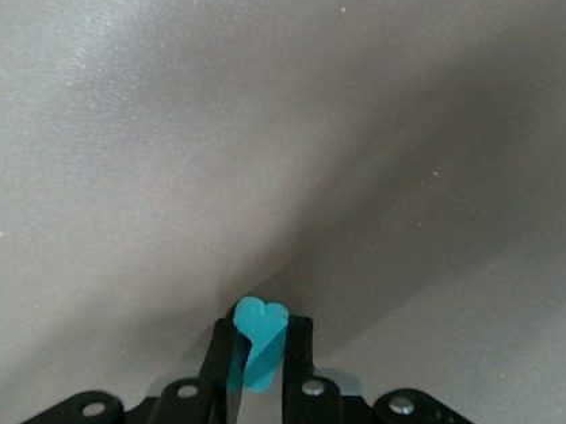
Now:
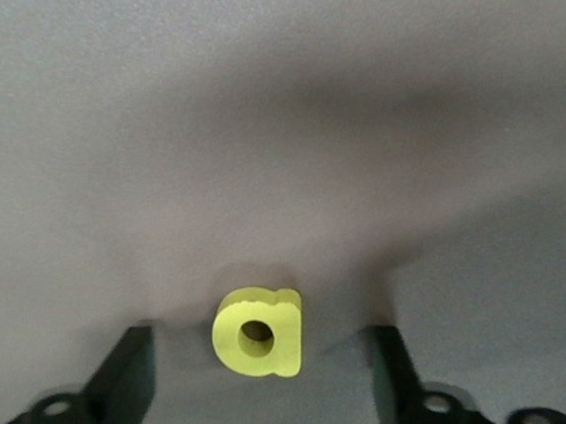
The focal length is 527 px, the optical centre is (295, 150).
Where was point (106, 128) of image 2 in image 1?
out of view
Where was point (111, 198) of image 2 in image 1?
out of view
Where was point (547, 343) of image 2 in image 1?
out of view
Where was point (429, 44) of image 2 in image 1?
out of view
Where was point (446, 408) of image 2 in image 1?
on the gripper
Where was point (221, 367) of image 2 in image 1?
out of view
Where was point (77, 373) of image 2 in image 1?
out of view
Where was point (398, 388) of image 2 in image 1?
on the gripper
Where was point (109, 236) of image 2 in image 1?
out of view
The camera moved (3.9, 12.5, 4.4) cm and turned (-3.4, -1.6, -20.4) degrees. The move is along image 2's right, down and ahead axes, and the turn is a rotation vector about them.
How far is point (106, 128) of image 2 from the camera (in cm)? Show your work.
Match in image 1: out of view, so can't triangulate
Estimated depth ~ 13.9 cm
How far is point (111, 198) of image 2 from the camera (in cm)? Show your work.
Match in image 1: out of view, so can't triangulate
Estimated depth ~ 14.4 cm
